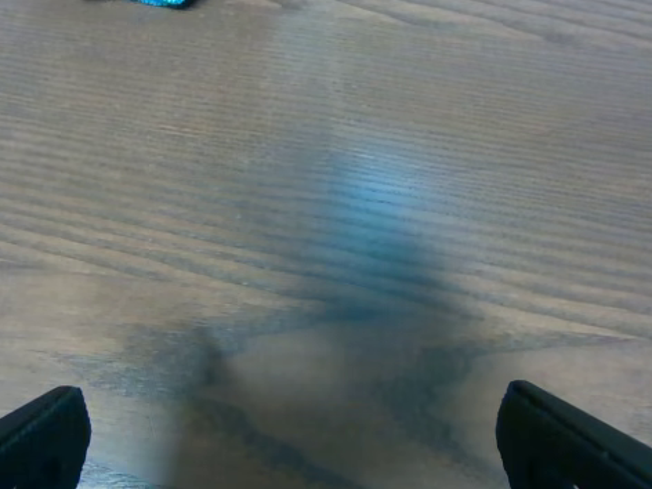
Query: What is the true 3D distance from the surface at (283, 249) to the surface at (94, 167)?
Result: Approx. 0.097 m.
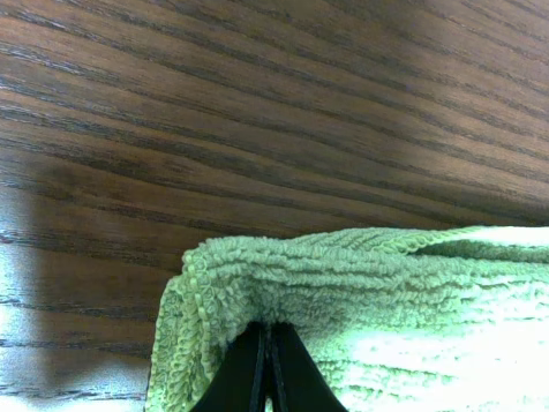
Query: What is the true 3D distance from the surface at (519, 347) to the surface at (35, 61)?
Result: Approx. 0.153 m.
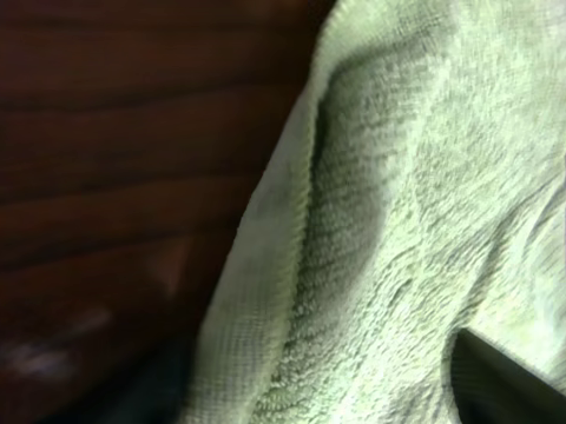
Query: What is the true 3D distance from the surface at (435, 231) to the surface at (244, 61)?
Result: Approx. 0.103 m.
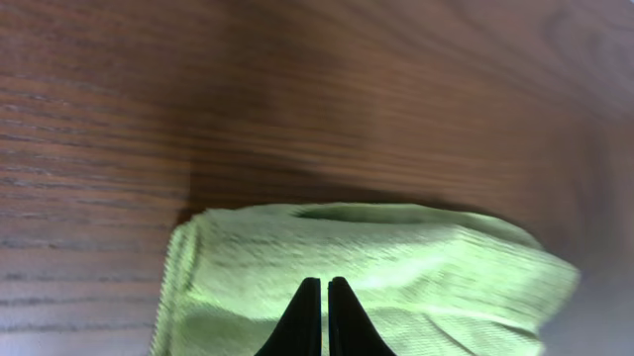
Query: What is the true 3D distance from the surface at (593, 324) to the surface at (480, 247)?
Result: Approx. 0.283 m.
